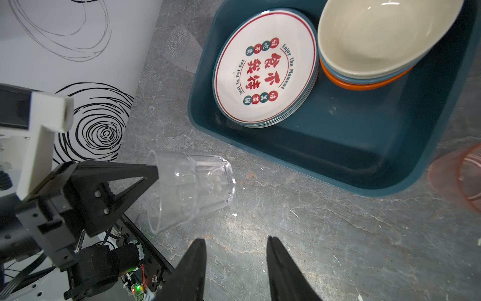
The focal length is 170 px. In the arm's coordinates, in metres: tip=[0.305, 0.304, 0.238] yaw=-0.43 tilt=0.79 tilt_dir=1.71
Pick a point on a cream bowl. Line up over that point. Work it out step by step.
Cream bowl: pixel (373, 34)
Where the gripper would land: (295, 201)
Offset right in the image ≈ 0.117 m
Offset up in the image ≈ 0.202 m
Image right, in the arm's axes = (cos(yaw), sin(yaw)) = (cos(-0.43), sin(-0.43)) = (0.909, -0.417)
Image up, in the arm's axes = (-sin(yaw), cos(yaw)) = (0.417, 0.909)
Move = offset right × image right + offset up × image up = 0.117 × (0.909, -0.417) + 0.202 × (0.417, 0.909) = (0.191, 0.135) m
Target = tip + move = (0.305, 0.304) + (0.191, 0.135) = (0.496, 0.439) m
Length of the move = √(0.191² + 0.135²) = 0.234 m
Lined up before moving (within 0.02 m)? 0.234 ≥ 0.02, so no
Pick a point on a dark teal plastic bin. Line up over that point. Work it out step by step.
Dark teal plastic bin: pixel (359, 140)
Where the gripper would land: (295, 201)
Offset right in the image ≈ 0.100 m
Offset up in the image ≈ 0.087 m
Image right, in the arm's axes = (cos(yaw), sin(yaw)) = (cos(-0.43), sin(-0.43)) = (0.909, -0.417)
Image up, in the arm's axes = (-sin(yaw), cos(yaw)) = (0.417, 0.909)
Move = offset right × image right + offset up × image up = 0.100 × (0.909, -0.417) + 0.087 × (0.417, 0.909) = (0.127, 0.037) m
Target = tip + move = (0.305, 0.304) + (0.127, 0.037) = (0.432, 0.341) m
Length of the move = √(0.127² + 0.037²) = 0.132 m
Lined up before moving (within 0.02 m)? 0.132 ≥ 0.02, so no
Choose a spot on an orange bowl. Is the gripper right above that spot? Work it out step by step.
Orange bowl: pixel (344, 85)
Where the gripper would land: (295, 201)
Offset right in the image ≈ 0.082 m
Offset up in the image ≈ 0.149 m
Image right, in the arm's axes = (cos(yaw), sin(yaw)) = (cos(-0.43), sin(-0.43)) = (0.909, -0.417)
Image up, in the arm's axes = (-sin(yaw), cos(yaw)) = (0.417, 0.909)
Move = offset right × image right + offset up × image up = 0.082 × (0.909, -0.417) + 0.149 × (0.417, 0.909) = (0.137, 0.101) m
Target = tip + move = (0.305, 0.304) + (0.137, 0.101) = (0.442, 0.405) m
Length of the move = √(0.137² + 0.101²) = 0.170 m
Lined up (within 0.02 m)? 0.170 ≥ 0.02, so no
